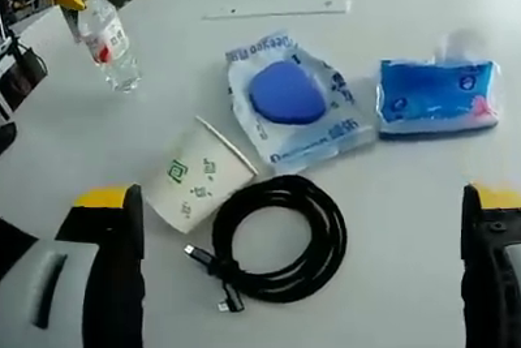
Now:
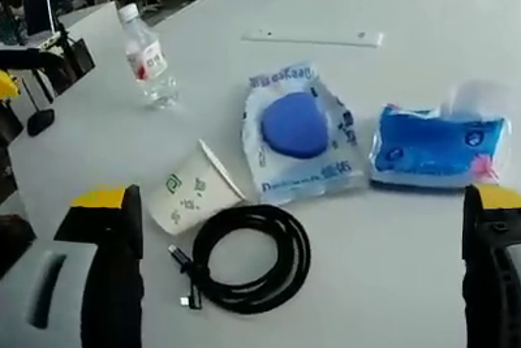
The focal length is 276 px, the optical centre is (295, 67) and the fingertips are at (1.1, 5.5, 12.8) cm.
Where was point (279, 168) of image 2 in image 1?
[283, 137]
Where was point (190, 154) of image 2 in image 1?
[189, 134]
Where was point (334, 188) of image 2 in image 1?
[346, 147]
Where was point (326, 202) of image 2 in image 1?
[339, 163]
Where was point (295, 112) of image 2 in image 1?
[283, 81]
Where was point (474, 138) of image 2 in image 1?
[468, 82]
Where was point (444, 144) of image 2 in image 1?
[442, 89]
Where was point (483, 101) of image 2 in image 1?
[469, 47]
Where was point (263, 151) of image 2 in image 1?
[260, 124]
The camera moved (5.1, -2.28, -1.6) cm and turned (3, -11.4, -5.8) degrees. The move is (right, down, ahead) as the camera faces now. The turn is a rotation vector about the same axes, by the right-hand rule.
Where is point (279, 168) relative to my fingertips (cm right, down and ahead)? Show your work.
Same point in image 1: (283, 137)
Lens distortion: small
With the camera's turn undone = (283, 137) rotated by (-3, 11.4, 5.8) degrees = (330, 155)
Disparity in x = 330 - 279 = 51 px
Pixels from centre = 330 - 295 = 35 px
Depth = (focal length · move right - pixels from centre · move ahead) / disparity = (276 · 5.1 - 35 · (-1.6)) / 51 = (1407.6 - (-56)) / 51 = 1463.6 / 51 = 28.7 cm
Right of the camera ≈ -1.8 cm
Down from the camera ≈ 11.1 cm
From the fingertips = (right, down, depth) - fingertips = (-1.8, 11.1, 28.7) - (1.1, 5.5, 12.8) = (-2.9, 5.6, 15.9) cm
Between the fingers? no
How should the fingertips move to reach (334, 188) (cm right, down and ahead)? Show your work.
Same point in image 1: (346, 147)
Lens distortion: small
With the camera's turn undone = (346, 147) rotated by (-3, 11.4, 5.8) degrees = (397, 176)
Disparity in x = 397 - 334 = 63 px
Pixels from centre = 397 - 295 = 102 px
Depth = (focal length · move right - pixels from centre · move ahead) / disparity = (276 · 5.1 - 102 · (-1.6)) / 63 = (1407.6 - (-163.2)) / 63 = 1570.8 / 63 = 24.9 cm
Right of the camera ≈ 3.8 cm
Down from the camera ≈ 11.8 cm
From the fingertips = (right, down, depth) - fingertips = (3.8, 11.8, 24.9) - (1.1, 5.5, 12.8) = (2.7, 6.3, 12.1) cm
Between the fingers? no
